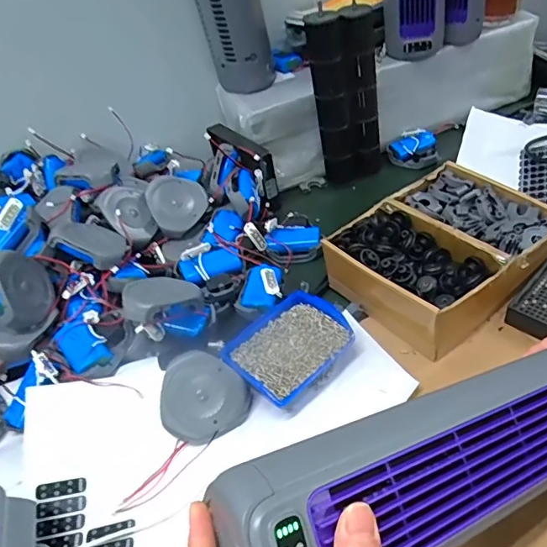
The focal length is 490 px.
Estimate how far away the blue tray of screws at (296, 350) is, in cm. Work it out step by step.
Endpoints: (331, 303), (251, 386)
Actual span ≈ 11.3 cm
Span in pixels = √((331 - 251)² + (386 - 303)²) = 115 px
Depth = focal length · actual span / span in pixels = 490 · 11.3 / 115 = 48.1 cm
